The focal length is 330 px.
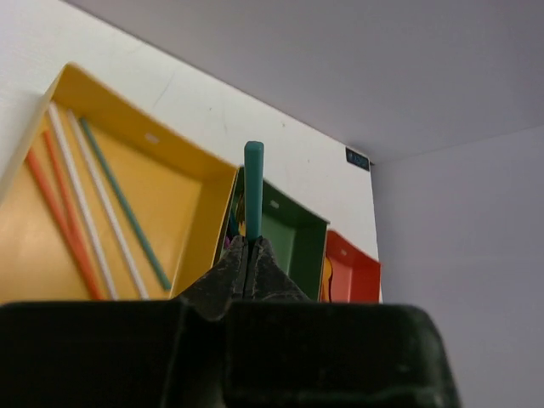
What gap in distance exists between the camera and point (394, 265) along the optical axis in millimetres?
777

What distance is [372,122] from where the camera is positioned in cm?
61.2

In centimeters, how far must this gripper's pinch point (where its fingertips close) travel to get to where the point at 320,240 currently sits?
35.1

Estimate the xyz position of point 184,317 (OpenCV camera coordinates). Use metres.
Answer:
(-0.010, 0.013, 0.040)

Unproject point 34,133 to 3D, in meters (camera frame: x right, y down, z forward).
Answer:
(-0.181, -0.058, 0.258)

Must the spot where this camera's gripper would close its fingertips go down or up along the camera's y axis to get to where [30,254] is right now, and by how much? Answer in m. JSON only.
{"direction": "down", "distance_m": 0.021}

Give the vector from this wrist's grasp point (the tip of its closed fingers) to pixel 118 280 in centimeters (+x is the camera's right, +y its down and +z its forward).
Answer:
(-13.4, 5.3, 16.5)

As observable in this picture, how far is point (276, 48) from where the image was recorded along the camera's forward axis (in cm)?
40.2

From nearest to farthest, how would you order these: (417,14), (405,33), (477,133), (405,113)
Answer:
(417,14)
(405,33)
(405,113)
(477,133)

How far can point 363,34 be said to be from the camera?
38.2 cm

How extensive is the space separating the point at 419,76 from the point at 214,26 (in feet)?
0.971

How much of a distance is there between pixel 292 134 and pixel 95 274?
0.383 metres

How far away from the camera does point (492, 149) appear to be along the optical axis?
2.227 feet

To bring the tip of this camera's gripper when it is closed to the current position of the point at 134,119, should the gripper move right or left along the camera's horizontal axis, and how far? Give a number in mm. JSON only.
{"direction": "left", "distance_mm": 114}

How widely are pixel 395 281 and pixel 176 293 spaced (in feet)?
1.911

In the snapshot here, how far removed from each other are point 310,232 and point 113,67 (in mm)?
333

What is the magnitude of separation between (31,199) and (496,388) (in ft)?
2.637

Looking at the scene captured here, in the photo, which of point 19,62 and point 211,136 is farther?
point 211,136

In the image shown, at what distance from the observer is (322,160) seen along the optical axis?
0.628m

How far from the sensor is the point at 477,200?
2.250 ft

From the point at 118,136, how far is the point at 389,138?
0.538 meters

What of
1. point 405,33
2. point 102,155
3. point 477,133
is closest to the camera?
point 102,155

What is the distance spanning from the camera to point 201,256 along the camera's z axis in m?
0.348

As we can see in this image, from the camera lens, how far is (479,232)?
67.5cm

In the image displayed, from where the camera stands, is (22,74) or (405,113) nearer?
(22,74)

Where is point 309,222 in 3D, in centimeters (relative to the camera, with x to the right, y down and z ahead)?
(6.5, 2.2, 48.9)

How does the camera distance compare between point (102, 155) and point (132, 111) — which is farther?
point (102, 155)
